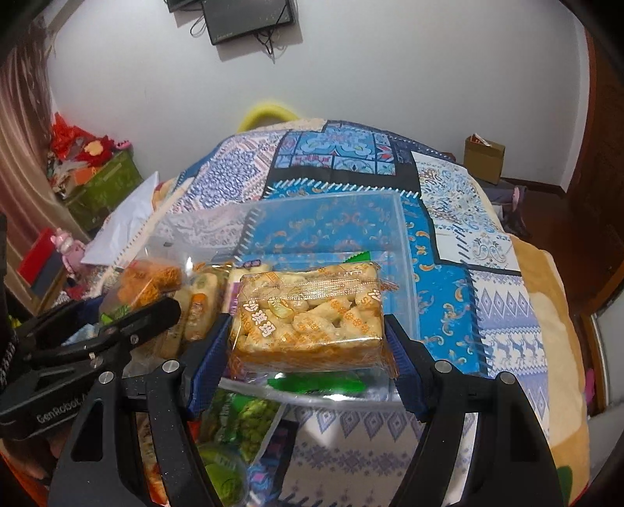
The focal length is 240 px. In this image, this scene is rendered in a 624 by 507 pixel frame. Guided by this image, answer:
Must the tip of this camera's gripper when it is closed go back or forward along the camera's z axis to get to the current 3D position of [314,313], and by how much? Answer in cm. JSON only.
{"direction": "back", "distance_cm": 2.7}

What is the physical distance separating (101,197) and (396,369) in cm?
161.5

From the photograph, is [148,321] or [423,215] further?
[423,215]

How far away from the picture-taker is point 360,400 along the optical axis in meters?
0.100

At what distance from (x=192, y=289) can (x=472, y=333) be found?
0.267m

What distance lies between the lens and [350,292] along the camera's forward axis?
10.9cm

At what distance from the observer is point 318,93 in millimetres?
976

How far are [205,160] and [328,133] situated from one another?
0.257 meters

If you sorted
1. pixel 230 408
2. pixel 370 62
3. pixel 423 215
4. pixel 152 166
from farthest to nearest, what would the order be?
pixel 152 166 > pixel 370 62 > pixel 423 215 > pixel 230 408

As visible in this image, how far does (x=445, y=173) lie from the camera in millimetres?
330

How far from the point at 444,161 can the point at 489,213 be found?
135 mm

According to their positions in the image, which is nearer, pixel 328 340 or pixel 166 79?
pixel 328 340

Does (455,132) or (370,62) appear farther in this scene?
(455,132)

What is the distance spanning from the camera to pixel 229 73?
90.2cm

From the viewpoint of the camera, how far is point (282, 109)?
1043 millimetres

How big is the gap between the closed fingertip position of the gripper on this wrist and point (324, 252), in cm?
13.4

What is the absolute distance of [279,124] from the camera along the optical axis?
50.3cm

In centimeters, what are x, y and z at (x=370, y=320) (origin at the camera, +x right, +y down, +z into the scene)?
(2.8, 2.6, 9.8)

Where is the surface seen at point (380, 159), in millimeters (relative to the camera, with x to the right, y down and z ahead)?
(120, -157, 347)

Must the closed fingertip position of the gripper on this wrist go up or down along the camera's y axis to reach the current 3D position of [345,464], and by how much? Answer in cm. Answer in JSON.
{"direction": "down", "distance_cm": 10.8}

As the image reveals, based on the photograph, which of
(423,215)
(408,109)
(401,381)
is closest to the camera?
(401,381)

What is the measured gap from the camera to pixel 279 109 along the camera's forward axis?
1039 mm

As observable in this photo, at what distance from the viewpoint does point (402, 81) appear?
86.1 cm

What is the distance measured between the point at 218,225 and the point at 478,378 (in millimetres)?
344

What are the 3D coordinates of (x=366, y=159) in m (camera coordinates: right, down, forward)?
(0.096, -0.157, 0.350)

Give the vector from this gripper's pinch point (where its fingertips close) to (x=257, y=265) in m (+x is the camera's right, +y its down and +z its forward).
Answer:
(-0.048, -0.030, 0.108)

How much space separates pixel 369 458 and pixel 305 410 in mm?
62
